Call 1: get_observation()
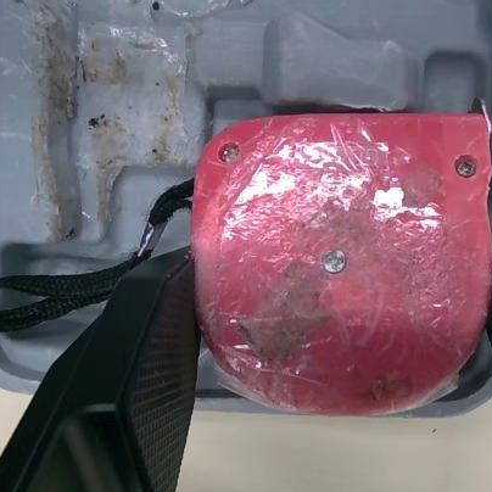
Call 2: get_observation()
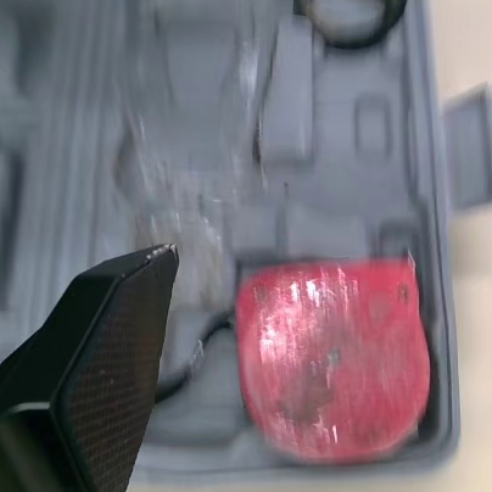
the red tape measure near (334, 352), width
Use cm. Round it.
~6 centimeters.
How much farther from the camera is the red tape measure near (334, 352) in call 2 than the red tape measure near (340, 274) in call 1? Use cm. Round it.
6 centimeters.
